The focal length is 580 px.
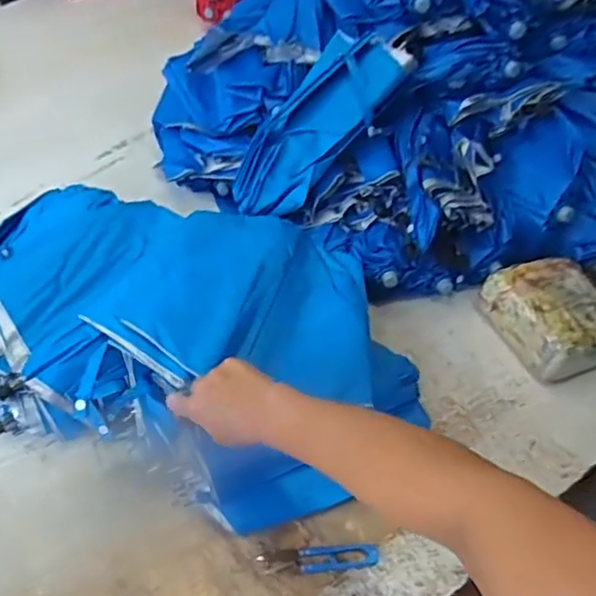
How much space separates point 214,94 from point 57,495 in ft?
2.213

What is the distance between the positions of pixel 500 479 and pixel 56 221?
0.630m

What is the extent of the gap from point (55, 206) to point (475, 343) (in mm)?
584

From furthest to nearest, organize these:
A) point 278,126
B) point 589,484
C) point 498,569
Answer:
point 589,484 > point 278,126 > point 498,569

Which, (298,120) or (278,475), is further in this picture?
(298,120)

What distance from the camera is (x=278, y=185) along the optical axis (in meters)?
0.841

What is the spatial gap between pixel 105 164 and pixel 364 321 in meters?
0.574

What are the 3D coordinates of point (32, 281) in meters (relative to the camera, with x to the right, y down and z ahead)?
(-0.320, -0.018, 0.682)

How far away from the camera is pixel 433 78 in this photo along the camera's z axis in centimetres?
84.7

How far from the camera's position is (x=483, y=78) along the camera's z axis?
0.859 meters

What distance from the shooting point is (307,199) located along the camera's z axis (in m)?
0.837

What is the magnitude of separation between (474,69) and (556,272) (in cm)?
29.5

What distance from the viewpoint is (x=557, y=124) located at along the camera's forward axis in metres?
0.811

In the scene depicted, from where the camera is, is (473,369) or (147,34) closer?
(473,369)

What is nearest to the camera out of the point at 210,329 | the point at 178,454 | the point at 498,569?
the point at 498,569

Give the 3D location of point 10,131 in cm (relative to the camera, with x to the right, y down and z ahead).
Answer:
(-52.3, -29.7, 106.0)

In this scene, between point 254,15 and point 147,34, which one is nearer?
point 254,15

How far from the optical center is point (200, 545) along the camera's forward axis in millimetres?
561

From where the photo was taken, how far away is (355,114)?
0.832 m

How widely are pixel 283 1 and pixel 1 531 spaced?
0.857m

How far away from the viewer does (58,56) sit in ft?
4.062

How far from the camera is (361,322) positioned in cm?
69.9

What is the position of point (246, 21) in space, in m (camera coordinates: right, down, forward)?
(-0.086, -0.431, 0.987)
